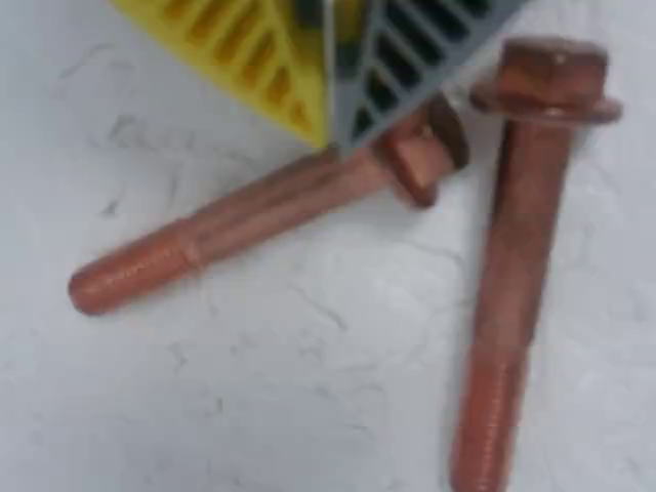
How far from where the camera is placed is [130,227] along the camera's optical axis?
141mm

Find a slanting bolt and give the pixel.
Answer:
(247, 221)

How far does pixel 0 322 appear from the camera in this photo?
0.153 metres

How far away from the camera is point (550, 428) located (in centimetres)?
14.2

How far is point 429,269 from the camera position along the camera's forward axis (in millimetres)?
134

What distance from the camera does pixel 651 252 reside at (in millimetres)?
127

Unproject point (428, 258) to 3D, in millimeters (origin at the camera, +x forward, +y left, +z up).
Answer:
(134, -29, -4)

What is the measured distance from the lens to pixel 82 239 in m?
0.144

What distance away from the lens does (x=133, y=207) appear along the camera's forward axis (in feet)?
0.458

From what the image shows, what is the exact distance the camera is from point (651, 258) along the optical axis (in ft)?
0.418
